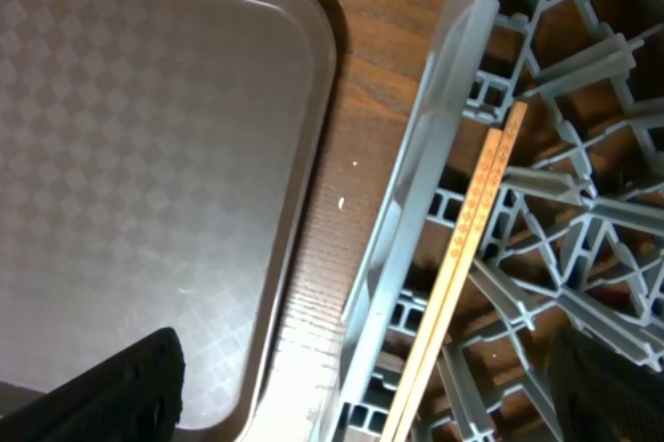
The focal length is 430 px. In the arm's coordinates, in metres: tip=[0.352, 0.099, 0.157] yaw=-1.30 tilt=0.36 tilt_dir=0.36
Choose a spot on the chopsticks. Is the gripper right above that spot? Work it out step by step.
Chopsticks: at (474, 222)
Where the gripper would land: (364, 265)
Error right in the image: about 0.059 m
Error up in the image: about 0.017 m
Image right, in the arm's axes = (cos(yaw), sin(yaw)) = (cos(-1.30), sin(-1.30)) = (0.267, -0.964)
Image up, in the arm's axes = (-sin(yaw), cos(yaw)) = (0.964, 0.267)
Move = error right * image right + error up * image up = 0.059 * (0.267, -0.964) + 0.017 * (0.964, 0.267) = (0.032, -0.052) m
Goal = tip + move = (0.352, 0.099) + (0.032, -0.052) = (0.384, 0.047) m
Distance to move = sqrt(0.032^2 + (-0.052)^2) = 0.061 m
Lined up (within 0.02 m)? 0.061 >= 0.02, so no
